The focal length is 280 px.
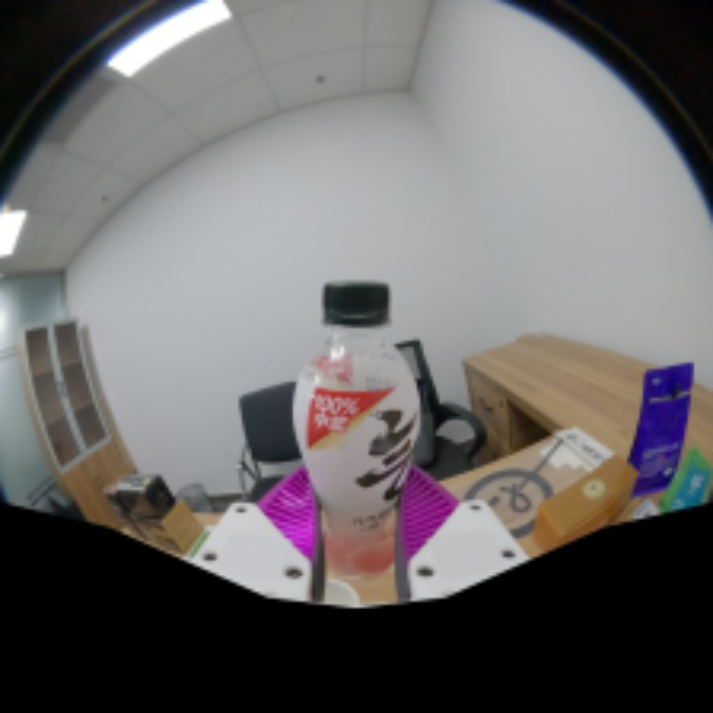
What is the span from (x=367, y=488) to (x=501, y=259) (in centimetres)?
158.0

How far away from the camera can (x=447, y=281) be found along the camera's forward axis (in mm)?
1502

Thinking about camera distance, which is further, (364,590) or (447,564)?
(364,590)

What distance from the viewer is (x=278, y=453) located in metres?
1.319

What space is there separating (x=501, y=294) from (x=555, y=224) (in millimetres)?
728

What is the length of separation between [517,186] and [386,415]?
4.333 ft

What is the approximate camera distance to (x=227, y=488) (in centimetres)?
175.3

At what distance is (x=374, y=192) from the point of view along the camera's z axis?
4.639 ft

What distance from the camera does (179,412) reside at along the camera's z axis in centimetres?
165.3

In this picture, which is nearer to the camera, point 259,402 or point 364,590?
point 364,590

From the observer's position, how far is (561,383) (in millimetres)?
632

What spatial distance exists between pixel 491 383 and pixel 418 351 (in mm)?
383

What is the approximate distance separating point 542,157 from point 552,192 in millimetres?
147

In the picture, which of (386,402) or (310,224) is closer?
(386,402)

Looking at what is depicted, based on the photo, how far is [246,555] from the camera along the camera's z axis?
6.4 centimetres

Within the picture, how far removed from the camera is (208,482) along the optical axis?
1749 millimetres

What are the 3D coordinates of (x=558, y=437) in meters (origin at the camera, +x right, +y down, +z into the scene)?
(0.399, 0.162, 0.423)

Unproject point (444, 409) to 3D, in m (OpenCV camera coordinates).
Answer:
(0.360, 0.221, 1.101)

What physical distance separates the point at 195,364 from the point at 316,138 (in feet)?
5.417

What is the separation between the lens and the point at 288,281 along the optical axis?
1.507m

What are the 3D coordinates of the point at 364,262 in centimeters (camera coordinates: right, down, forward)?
(4.1, -51.5, 148.8)

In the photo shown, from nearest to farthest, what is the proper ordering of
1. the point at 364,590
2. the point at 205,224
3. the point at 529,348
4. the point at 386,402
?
1. the point at 386,402
2. the point at 364,590
3. the point at 529,348
4. the point at 205,224

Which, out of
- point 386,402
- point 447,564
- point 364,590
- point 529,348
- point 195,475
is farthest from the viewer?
point 195,475
